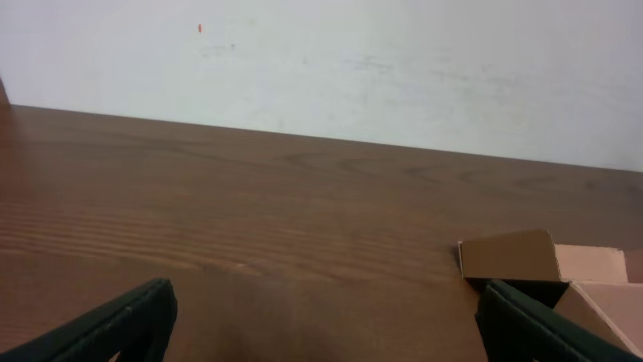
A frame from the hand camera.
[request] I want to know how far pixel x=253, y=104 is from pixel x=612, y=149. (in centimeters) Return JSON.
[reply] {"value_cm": 66.9}
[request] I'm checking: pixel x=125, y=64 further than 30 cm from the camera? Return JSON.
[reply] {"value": true}
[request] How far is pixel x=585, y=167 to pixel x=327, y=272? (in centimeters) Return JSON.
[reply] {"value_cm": 61.7}
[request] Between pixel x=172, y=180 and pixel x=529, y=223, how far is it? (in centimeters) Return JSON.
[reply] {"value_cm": 49.7}
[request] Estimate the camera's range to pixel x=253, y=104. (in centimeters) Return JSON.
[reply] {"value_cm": 58.1}
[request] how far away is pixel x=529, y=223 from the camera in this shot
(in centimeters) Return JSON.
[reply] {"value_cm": 45.2}
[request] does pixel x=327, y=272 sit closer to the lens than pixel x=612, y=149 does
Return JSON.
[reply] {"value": true}
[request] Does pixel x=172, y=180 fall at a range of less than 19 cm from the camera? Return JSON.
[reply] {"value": false}
